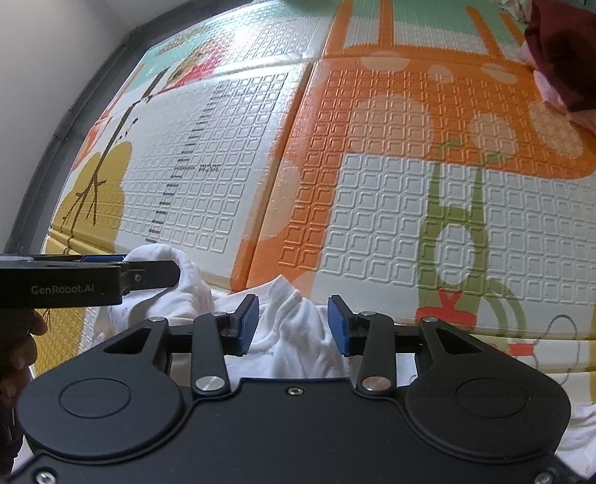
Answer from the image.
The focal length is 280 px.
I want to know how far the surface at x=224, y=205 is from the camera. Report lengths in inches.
9.9 inches

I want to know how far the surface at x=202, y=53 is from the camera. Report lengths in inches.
16.8 inches

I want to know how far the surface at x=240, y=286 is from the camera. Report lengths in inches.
8.7 inches

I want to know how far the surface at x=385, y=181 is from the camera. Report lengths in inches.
8.3 inches

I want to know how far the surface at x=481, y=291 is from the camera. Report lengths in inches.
6.4 inches

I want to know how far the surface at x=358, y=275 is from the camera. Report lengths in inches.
7.7 inches

